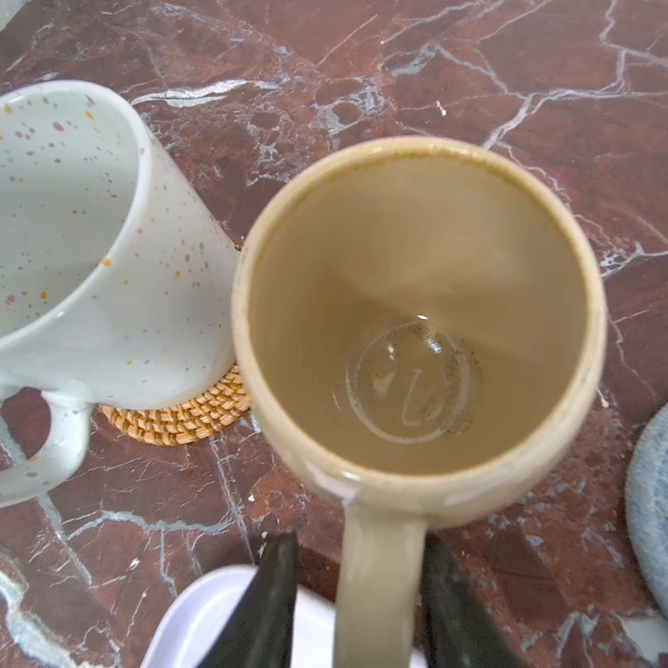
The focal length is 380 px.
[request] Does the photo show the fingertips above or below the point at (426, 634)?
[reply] above
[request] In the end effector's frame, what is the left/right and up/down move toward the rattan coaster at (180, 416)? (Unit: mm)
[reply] left 82 mm, down 28 mm
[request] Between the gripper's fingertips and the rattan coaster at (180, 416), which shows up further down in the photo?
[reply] the gripper's fingertips
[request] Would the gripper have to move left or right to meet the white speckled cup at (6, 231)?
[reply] left
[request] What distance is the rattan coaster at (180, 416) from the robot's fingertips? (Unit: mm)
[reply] 123 mm
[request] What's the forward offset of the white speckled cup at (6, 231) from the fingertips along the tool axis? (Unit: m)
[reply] 0.086 m
